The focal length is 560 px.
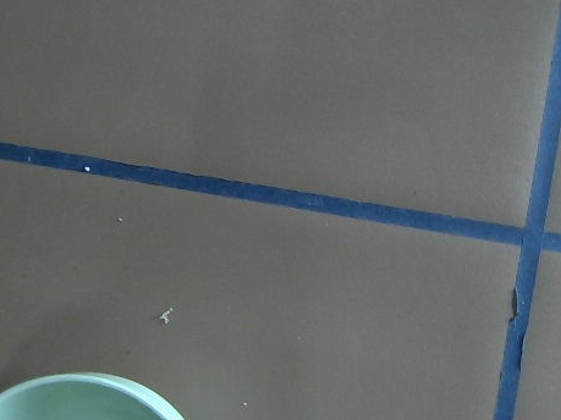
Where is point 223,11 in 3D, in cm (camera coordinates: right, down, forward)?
(-3.2, -11.2, 31.6)

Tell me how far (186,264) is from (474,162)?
0.168 m

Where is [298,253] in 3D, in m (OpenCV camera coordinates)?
(0.010, 0.024, 0.313)

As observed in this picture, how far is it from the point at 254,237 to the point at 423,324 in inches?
4.07

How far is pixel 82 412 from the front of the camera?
0.307 meters

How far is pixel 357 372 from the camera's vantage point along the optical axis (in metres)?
0.311

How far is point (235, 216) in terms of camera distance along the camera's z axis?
31.6cm

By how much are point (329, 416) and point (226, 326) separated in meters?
0.075

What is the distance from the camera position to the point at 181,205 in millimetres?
318

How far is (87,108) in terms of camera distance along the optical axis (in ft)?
1.054

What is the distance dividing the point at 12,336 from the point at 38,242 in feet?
0.182

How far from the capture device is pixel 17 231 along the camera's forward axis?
0.324 meters

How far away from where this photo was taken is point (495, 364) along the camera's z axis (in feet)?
1.004

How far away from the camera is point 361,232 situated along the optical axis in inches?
12.24

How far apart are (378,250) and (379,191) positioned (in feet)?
0.108

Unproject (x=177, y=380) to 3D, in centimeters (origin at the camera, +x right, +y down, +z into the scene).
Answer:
(-5.7, 9.5, 31.8)

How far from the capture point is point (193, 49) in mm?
317

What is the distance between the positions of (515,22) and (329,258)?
164 mm
